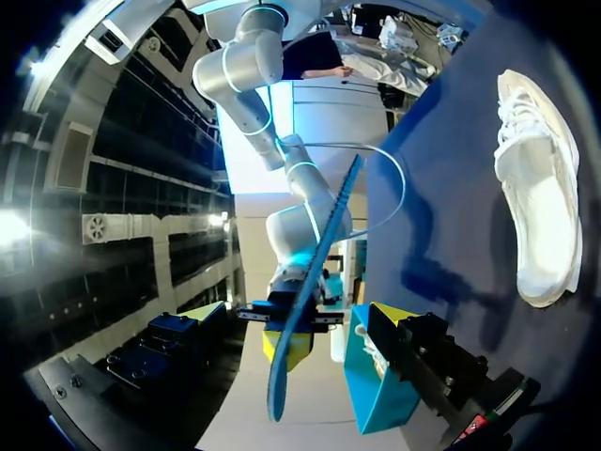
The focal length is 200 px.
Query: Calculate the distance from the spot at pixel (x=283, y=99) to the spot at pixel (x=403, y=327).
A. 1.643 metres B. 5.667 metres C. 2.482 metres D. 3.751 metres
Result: A
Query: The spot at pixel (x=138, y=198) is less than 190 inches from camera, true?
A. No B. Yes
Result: B
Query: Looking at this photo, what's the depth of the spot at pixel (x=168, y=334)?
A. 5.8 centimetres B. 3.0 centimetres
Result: A
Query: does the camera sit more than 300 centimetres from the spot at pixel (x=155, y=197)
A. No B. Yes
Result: B
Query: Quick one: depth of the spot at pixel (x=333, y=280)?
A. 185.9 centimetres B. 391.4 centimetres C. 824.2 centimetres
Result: A
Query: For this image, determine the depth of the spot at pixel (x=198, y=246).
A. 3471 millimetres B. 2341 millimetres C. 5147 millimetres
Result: C
